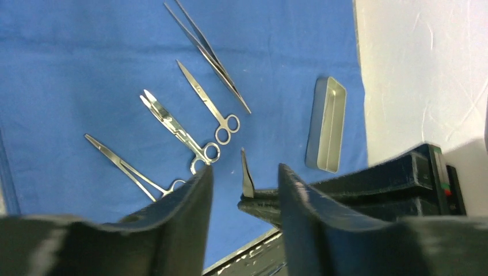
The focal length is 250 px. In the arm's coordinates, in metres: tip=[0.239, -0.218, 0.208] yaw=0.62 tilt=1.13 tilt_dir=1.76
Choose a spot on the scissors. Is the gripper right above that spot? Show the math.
Scissors: pixel (160, 112)
Spot straight below the gripper: (139, 165)
Error right in the picture ≈ 0.021 m
Error up in the picture ≈ 0.065 m
Picture right, in the arm's axes = (cos(yaw), sin(yaw)) = (cos(0.62), sin(0.62)) = (0.814, 0.581)
Picture up, in the arm's axes = (-sin(yaw), cos(yaw)) = (-0.581, 0.814)
Move = error right × picture right + error up × picture up = 0.021 × (0.814, 0.581) + 0.065 × (-0.581, 0.814) = (-0.021, 0.065) m
Target = tip + move = (0.239, -0.218) + (-0.021, 0.065) = (0.218, -0.153) m
Distance to move = √((-0.021)² + 0.065²) = 0.068 m
Lined up (within 0.02 m)? 0.068 ≥ 0.02, so no
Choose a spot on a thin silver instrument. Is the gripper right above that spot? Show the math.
Thin silver instrument: pixel (222, 120)
Spot straight below the gripper: (139, 165)
Error right in the picture ≈ 0.118 m
Error up in the picture ≈ 0.065 m
Picture right, in the arm's axes = (cos(yaw), sin(yaw)) = (cos(0.62), sin(0.62)) = (0.814, 0.581)
Picture up, in the arm's axes = (-sin(yaw), cos(yaw)) = (-0.581, 0.814)
Move = error right × picture right + error up × picture up = 0.118 × (0.814, 0.581) + 0.065 × (-0.581, 0.814) = (0.058, 0.121) m
Target = tip + move = (0.239, -0.218) + (0.058, 0.121) = (0.297, -0.097) m
Distance to move = √(0.058² + 0.121²) = 0.134 m
Lined up (within 0.02 m)? 0.134 ≥ 0.02, so no
